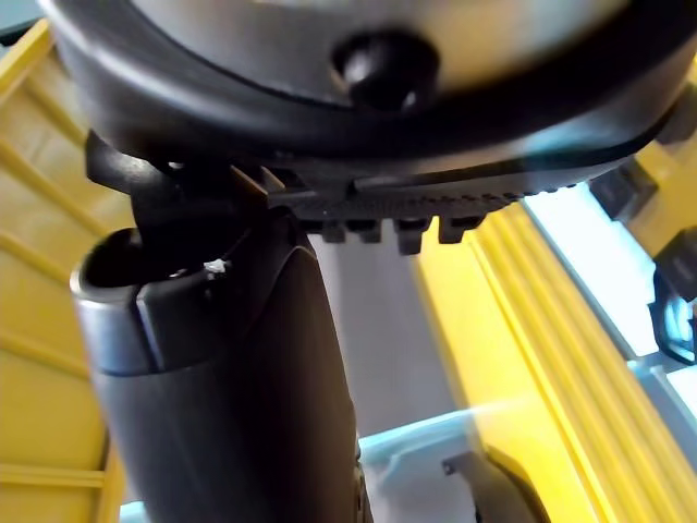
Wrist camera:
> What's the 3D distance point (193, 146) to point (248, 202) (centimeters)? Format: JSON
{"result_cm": 1.5}
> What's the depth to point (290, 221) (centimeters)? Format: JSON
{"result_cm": 7.3}
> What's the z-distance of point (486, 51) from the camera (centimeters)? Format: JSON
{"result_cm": 4.4}
